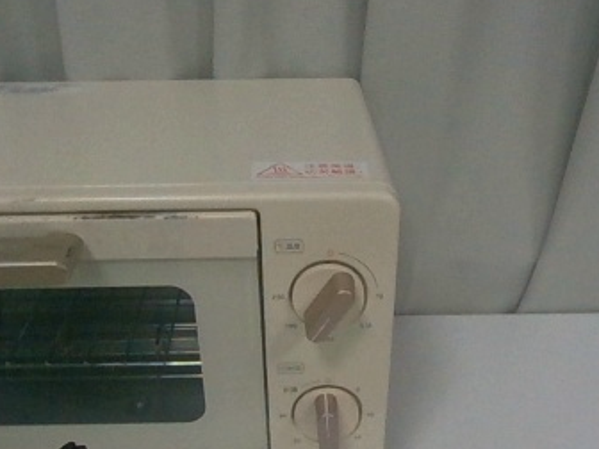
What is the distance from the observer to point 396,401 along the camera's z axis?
0.488 m

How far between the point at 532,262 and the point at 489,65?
16.9 cm

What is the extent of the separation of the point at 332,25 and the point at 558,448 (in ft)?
1.021

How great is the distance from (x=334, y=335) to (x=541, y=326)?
294mm

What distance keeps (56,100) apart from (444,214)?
0.285m

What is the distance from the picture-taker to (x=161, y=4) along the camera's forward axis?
0.461m

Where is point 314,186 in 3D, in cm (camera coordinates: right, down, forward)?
(0.7, -1.6, 31.7)

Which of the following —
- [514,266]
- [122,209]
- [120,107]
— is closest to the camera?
[122,209]

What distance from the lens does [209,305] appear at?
0.332 metres

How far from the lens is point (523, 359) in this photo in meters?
0.534

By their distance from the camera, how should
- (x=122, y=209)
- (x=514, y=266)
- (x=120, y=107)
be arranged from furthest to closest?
(x=514, y=266), (x=120, y=107), (x=122, y=209)

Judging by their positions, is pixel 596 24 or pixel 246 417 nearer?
pixel 246 417

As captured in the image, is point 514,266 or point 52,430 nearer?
point 52,430

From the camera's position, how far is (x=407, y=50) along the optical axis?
0.472 metres

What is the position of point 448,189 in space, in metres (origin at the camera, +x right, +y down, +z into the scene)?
(0.109, -0.025, 0.528)

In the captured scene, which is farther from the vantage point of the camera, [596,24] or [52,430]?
[596,24]

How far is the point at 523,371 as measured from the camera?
1.707 feet

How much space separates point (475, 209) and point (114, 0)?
0.290 m

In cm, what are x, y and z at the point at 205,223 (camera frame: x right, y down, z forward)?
(-4.1, 0.0, 31.1)

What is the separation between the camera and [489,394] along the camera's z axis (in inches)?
19.55

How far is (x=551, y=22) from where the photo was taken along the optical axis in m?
0.472

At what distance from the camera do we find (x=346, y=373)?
352 millimetres

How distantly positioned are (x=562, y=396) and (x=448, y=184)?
17.2 cm
